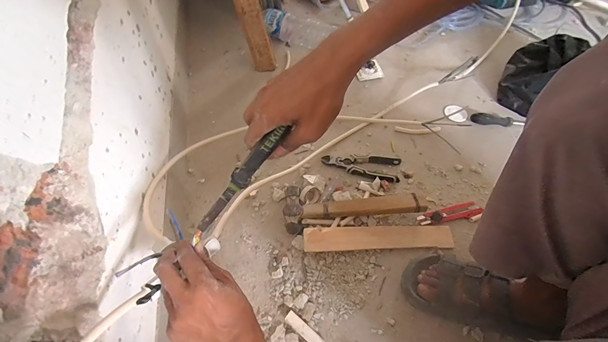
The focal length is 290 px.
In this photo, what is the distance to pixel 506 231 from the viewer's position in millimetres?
363

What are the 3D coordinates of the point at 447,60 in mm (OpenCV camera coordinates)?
(456, -350, 916)

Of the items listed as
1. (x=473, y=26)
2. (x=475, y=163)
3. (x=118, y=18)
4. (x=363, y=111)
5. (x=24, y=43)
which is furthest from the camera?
(x=473, y=26)

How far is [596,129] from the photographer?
0.664 feet

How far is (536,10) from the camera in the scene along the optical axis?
40.48 inches

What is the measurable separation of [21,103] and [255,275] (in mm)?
438

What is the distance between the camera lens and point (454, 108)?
79.8cm

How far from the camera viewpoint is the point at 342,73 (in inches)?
10.43

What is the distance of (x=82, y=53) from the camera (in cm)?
38.1

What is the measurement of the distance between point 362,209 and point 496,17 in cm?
91.9

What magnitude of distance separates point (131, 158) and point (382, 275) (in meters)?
0.495

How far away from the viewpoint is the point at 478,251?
41.2 cm

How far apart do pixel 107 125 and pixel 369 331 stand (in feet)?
1.757

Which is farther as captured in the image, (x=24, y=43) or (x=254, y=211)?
(x=254, y=211)

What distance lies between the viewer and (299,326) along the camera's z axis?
505mm

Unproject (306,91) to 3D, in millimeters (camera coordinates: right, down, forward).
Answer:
(3, -75, 271)

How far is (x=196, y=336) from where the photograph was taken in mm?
304

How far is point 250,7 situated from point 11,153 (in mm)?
660

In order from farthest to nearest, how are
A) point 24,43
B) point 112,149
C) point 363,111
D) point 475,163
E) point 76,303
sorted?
1. point 363,111
2. point 475,163
3. point 112,149
4. point 76,303
5. point 24,43

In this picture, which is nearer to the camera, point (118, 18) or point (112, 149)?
point (112, 149)

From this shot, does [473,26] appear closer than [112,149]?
No

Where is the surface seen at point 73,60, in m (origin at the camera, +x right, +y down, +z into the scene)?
(-0.297, -0.142, 0.372)

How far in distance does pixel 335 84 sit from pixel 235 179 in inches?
5.82
